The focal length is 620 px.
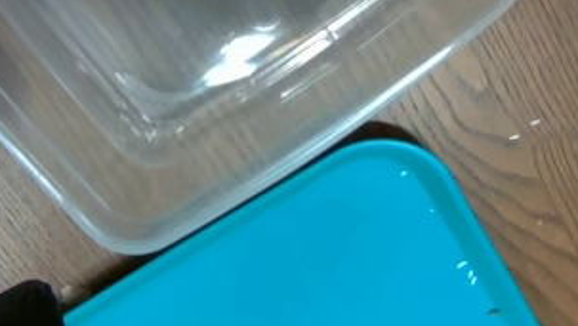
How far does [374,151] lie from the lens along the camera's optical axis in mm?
335

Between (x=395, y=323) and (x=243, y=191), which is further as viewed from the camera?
(x=395, y=323)

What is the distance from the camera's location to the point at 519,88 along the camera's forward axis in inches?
13.21

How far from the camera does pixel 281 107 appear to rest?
0.324 m

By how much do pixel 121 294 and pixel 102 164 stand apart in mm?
72

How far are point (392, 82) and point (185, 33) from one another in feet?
0.354

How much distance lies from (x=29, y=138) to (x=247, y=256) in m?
0.126

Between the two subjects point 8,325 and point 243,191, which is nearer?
point 8,325

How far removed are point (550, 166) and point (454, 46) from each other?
0.100m

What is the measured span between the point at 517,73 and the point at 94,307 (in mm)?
260

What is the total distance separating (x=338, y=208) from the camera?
13.67 inches

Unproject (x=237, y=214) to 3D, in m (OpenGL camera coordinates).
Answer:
(-0.026, -0.026, -0.338)

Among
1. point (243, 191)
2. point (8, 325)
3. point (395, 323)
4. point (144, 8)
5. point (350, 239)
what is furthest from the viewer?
point (395, 323)

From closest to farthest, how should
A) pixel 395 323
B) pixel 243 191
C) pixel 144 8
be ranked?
pixel 144 8 < pixel 243 191 < pixel 395 323

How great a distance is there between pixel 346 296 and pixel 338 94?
0.398 ft

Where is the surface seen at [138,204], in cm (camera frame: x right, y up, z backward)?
(-7.6, -2.1, -33.4)

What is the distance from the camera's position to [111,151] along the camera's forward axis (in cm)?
32.4

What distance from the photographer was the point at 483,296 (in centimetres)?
37.8

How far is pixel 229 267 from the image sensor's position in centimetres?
35.2

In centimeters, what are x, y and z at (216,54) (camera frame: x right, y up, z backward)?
(-3.5, 5.5, -31.1)

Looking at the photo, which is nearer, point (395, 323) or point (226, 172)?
point (226, 172)

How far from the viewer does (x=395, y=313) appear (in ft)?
1.230

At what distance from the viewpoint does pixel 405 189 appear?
1.141 ft
